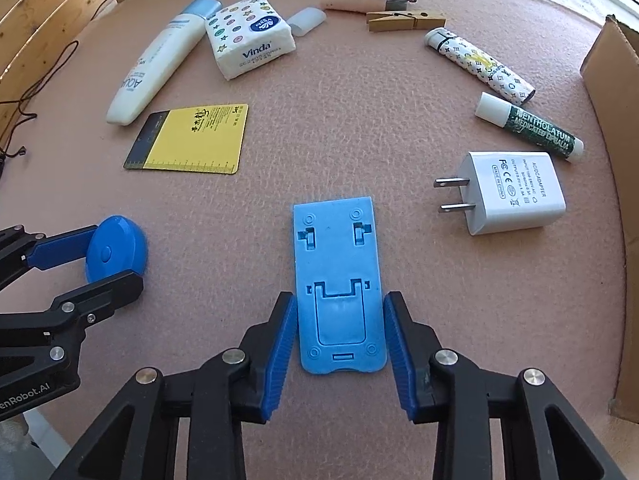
1. What is the depth value of the clothespin, in centimetres? Answer in JSON.
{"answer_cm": 17.7}
2. Would you say the green lip balm or the white charger is farther from the camera? Answer in JSON.
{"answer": "green lip balm"}
3. Who's closer to the camera, the patterned tube or the light blue folding phone stand? Answer in JSON.
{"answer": "light blue folding phone stand"}
4. What's the grasp width for the light blue folding phone stand, in centimetres? Answer in JSON.
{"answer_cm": 3.7}
